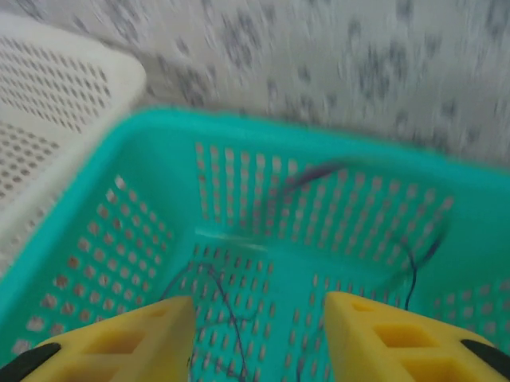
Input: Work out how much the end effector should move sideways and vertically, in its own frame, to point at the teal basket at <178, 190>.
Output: The gripper should go 5.8 cm left and 2.6 cm down.
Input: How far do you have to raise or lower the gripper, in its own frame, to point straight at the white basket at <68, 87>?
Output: It's 3.9 cm up.
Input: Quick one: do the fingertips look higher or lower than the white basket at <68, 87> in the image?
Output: In the image, the fingertips appear lower than the white basket at <68, 87>.
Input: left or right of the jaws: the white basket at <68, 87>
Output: The white basket at <68, 87>? left.
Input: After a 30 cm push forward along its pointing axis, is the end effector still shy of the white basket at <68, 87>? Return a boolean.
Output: False
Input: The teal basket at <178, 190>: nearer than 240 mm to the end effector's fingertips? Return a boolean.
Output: True
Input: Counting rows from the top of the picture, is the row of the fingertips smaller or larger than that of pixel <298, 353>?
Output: The row number is smaller for the fingertips.
